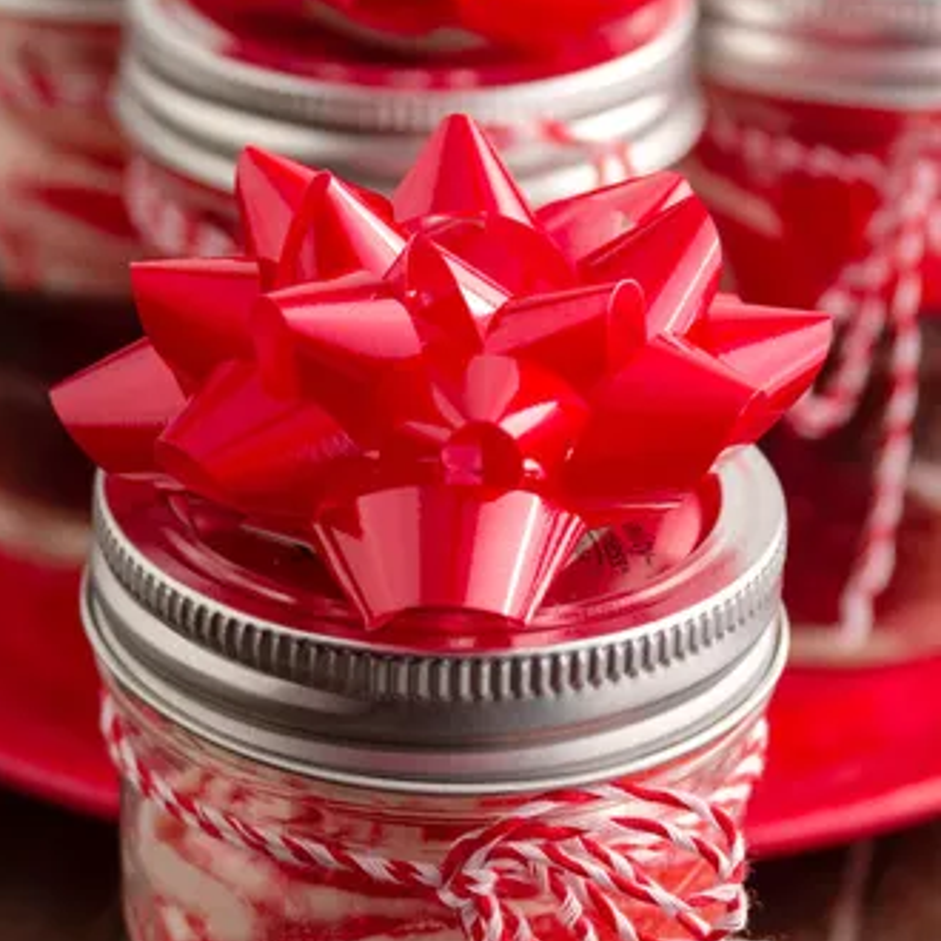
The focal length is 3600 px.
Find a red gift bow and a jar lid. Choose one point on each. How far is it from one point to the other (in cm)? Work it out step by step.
Red gift bow: pixel (443, 374), depth ≈ 37.0 cm
Jar lid: pixel (437, 697), depth ≈ 37.0 cm
Difference in the image plane ≈ 3.3 cm
Depth difference = 37.0 − 37.0 = 0.0 cm
Straight-line distance = √(difference in the image plane² + depth difference²) = √(3.3² + 0.0²) = 3.3 cm
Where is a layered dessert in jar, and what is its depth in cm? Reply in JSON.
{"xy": [432, 768], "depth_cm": 37.4}
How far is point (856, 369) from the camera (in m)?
0.515
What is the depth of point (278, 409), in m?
0.374
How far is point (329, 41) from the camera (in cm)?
47.5
